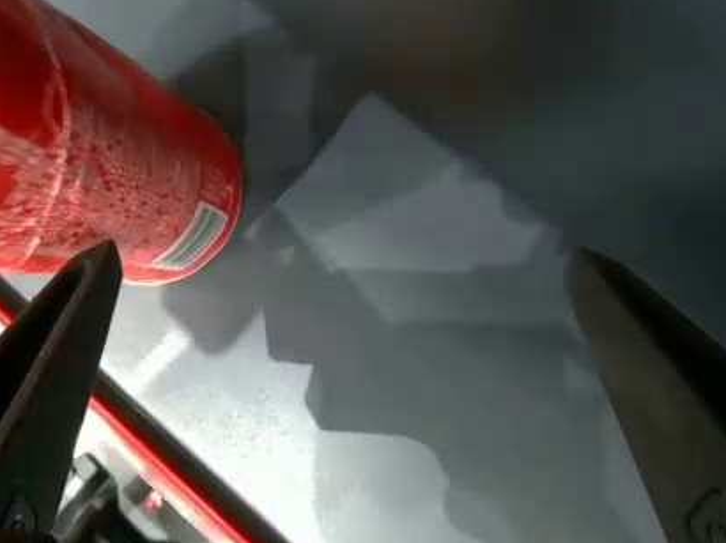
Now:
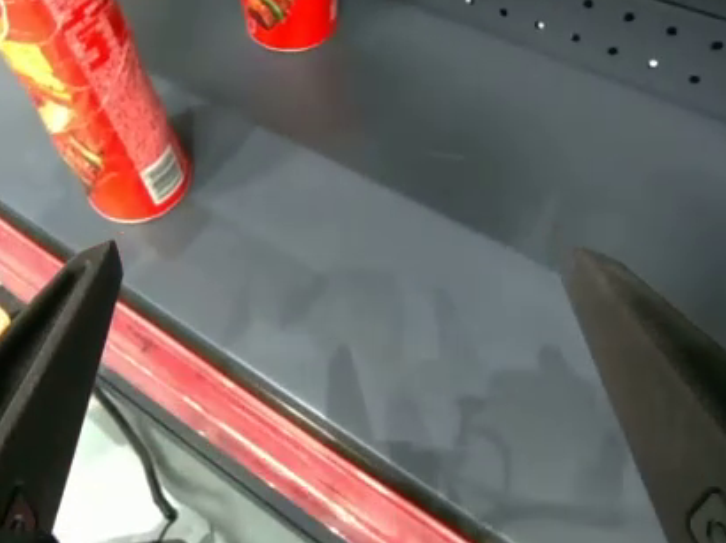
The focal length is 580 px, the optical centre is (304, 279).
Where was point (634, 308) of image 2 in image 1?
on the gripper
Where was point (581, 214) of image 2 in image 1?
out of view
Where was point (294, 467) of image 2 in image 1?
out of view
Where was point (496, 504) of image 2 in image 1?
out of view
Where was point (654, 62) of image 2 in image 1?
out of view
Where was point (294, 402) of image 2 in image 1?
out of view
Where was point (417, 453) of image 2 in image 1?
out of view
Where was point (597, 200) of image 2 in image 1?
out of view
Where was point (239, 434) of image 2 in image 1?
out of view
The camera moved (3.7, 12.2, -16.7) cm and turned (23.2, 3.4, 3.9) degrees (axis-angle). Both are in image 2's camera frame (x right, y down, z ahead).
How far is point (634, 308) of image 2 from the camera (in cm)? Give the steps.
Same point in image 1: it moves with the camera, so can't triangulate
Depth ≈ 10.1 cm
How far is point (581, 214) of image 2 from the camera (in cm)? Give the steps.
Same point in image 1: out of view, so can't triangulate
Depth ≈ 34.9 cm
